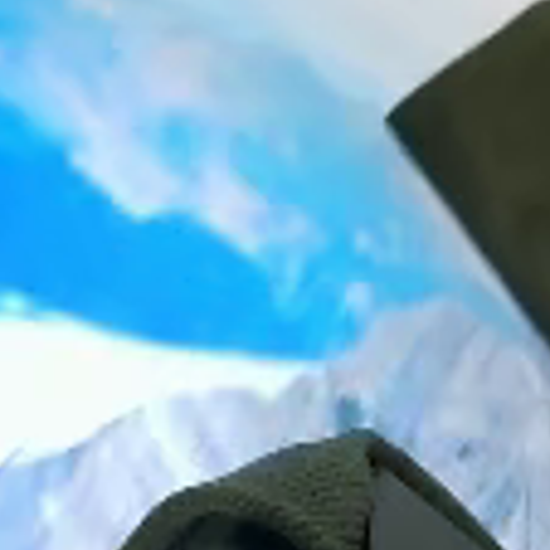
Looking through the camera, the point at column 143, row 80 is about 47.3 centimeters away.
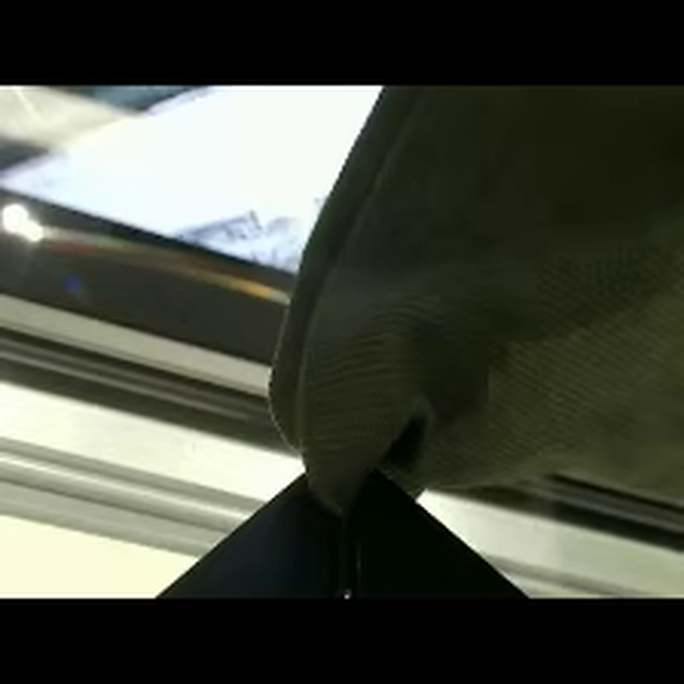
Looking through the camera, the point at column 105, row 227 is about 25.4 centimeters away.
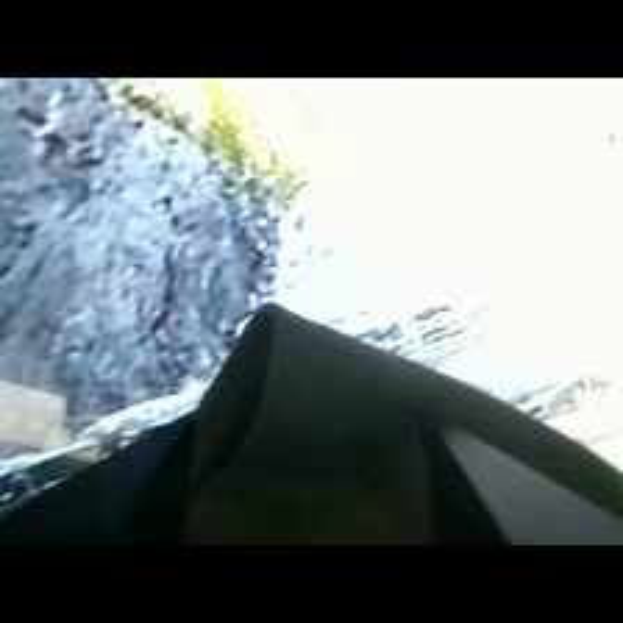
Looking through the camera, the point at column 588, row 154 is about 20.3 centimeters away.
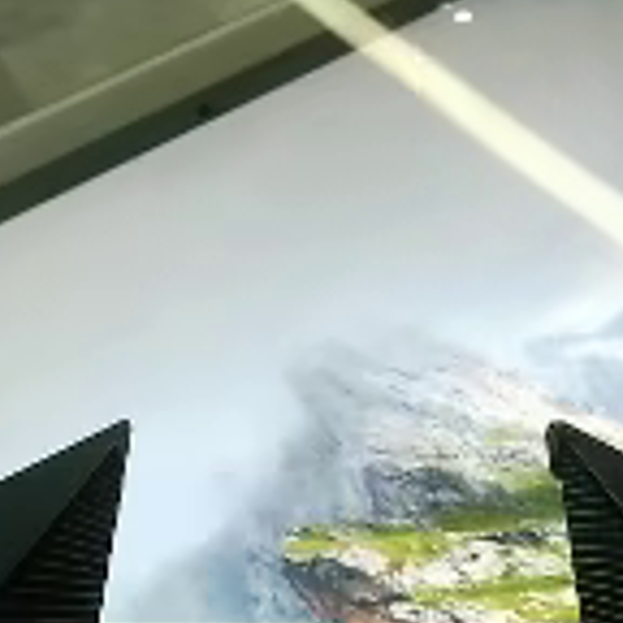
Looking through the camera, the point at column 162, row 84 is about 96.5 centimeters away.
